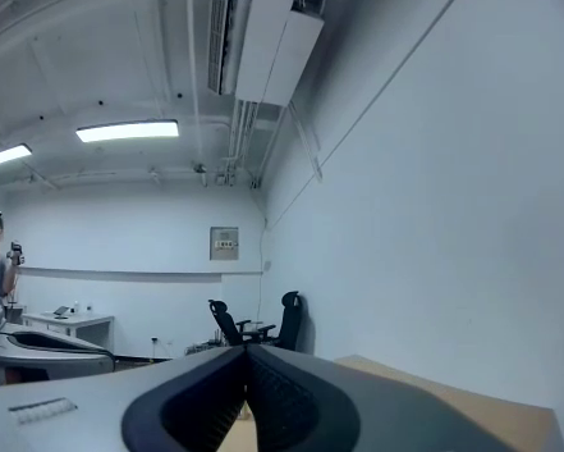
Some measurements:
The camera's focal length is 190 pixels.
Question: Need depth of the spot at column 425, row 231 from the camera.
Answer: 0.71 m

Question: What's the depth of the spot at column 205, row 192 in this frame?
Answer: 2.99 m

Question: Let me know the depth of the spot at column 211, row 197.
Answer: 3.00 m

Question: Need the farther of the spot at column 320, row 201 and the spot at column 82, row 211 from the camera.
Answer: the spot at column 82, row 211

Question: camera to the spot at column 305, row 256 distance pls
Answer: 1.74 m

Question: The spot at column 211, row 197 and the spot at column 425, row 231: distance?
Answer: 2.89 m

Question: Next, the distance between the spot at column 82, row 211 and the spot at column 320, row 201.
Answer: 3.66 m

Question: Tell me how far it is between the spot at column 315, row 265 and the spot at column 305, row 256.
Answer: 0.19 m

